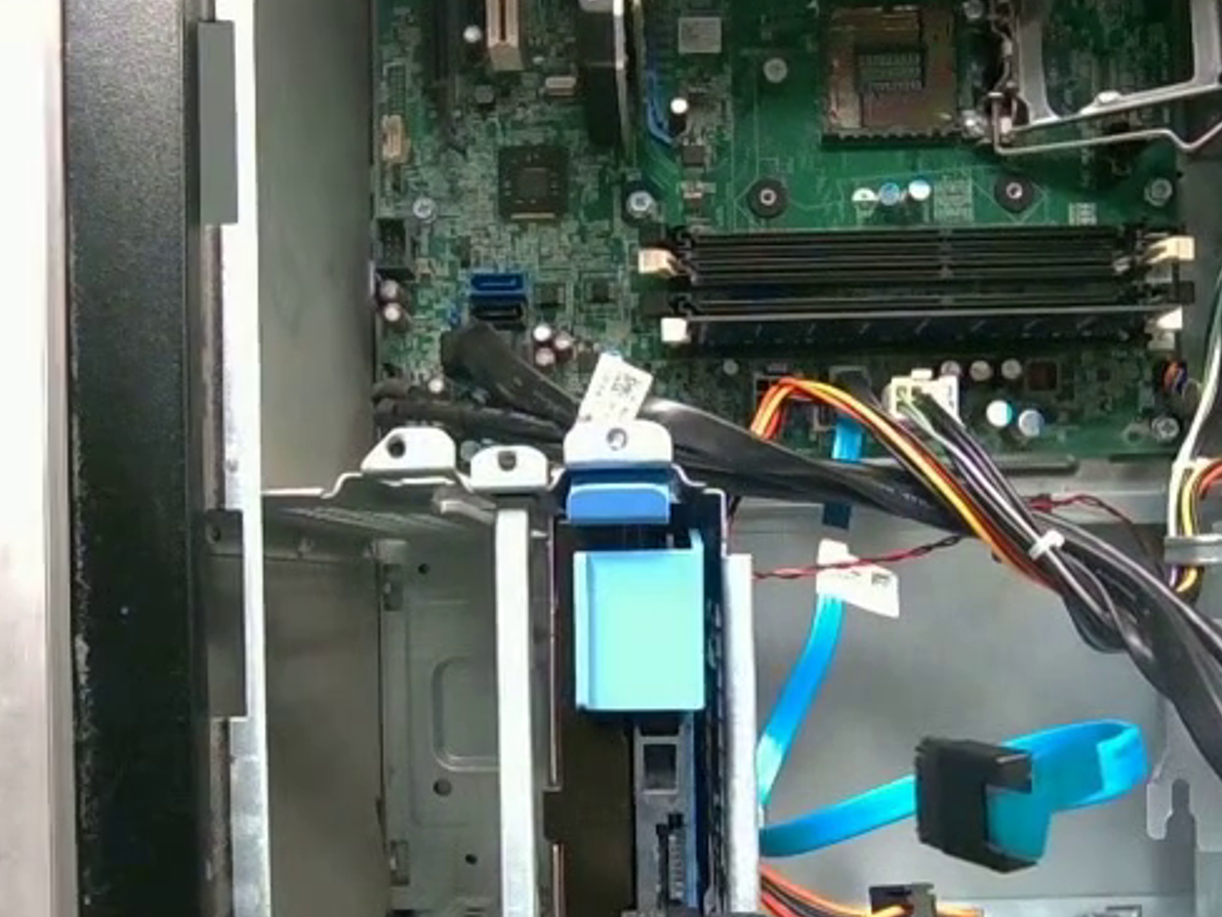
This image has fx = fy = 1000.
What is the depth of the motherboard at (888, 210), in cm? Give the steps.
Actual span ≈ 24.3 cm
Edges: (376, 210), (1175, 210)
Span in the image = 1175 − 376 = 799 px
Distance from the camera = focal length × actual span ÷ span in the image = 1000 × 24.3 ÷ 799 = 30.4 cm
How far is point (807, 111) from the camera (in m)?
0.301
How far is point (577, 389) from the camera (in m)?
0.301
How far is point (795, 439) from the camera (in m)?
0.294
